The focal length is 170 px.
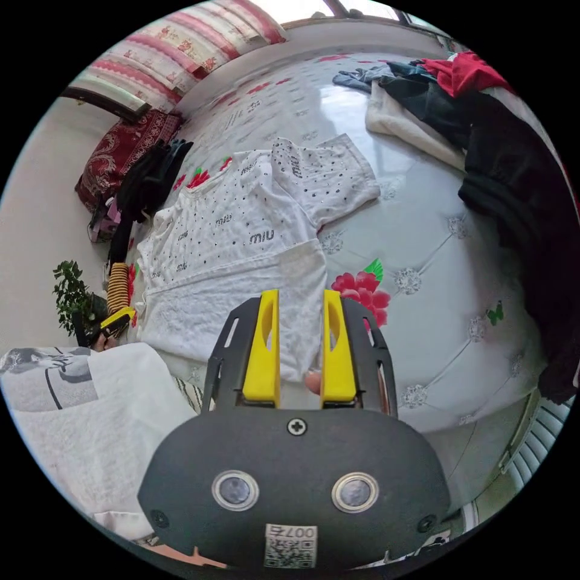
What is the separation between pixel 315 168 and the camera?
0.903 feet

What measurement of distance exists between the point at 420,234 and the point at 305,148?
286mm

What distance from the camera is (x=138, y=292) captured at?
0.530 m

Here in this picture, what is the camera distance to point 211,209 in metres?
0.379

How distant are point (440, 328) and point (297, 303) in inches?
8.30

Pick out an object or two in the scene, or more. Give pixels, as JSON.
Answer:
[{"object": "red pillow", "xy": [121, 157]}]

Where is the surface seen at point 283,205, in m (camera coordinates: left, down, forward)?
(0.012, -0.155, 0.269)

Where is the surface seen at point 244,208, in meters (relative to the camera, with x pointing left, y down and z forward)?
(0.100, -0.187, 0.328)

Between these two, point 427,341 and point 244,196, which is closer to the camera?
point 427,341

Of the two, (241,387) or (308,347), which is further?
(308,347)

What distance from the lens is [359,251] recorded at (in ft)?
0.747

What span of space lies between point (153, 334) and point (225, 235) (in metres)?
0.413

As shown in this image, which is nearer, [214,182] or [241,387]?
[241,387]

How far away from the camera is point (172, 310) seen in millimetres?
393

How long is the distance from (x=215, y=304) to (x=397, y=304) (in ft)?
1.055

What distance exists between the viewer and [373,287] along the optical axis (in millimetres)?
215

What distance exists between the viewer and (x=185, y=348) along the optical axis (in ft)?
1.148

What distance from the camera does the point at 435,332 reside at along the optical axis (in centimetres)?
17.3
